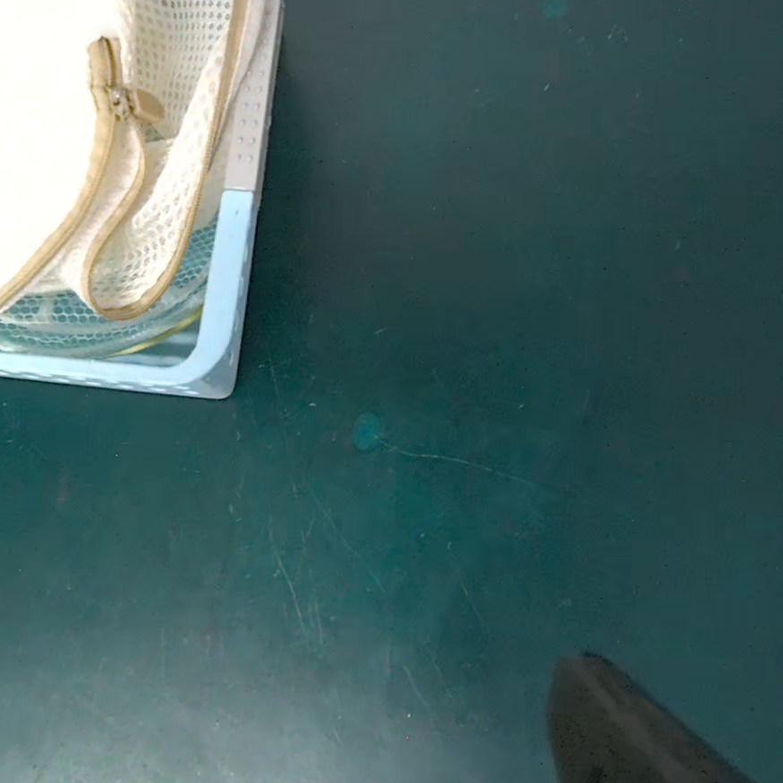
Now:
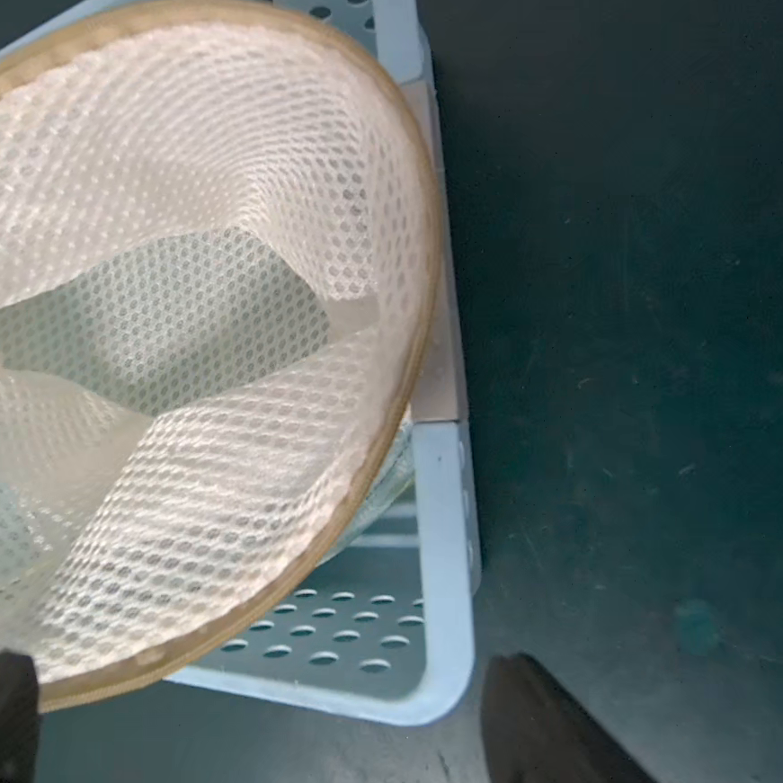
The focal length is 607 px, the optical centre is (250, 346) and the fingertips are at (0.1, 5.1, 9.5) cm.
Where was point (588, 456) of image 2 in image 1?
[322, 316]
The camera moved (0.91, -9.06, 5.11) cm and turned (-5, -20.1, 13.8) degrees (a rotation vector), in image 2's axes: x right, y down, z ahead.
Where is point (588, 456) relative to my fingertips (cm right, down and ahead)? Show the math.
Same point in image 1: (322, 316)
Lens distortion: small
With the camera's turn undone = (322, 316) rotated by (5, 20.1, -13.8) degrees = (539, 210)
Parallax in y = 210 - 456 = -246 px
Pixels from centre = 210 - 346 = -136 px
Depth = (focal length * move down - pixels from centre * move ahead) / parallax = (607 * (-9.06) - (-136) * 5.11) / (-246) = (-5499.42 - (-694.96)) / (-246) = -4804.46 / (-246) = 19.5 cm
Right of the camera ≈ 10.8 cm
Down from the camera ≈ 3.3 cm
Offset = (right, down, depth) - fingertips = (10.8, 3.3, 19.5) - (0.1, 5.1, 9.5) = (10.7, -1.8, 10.0) cm
Between the fingers? no
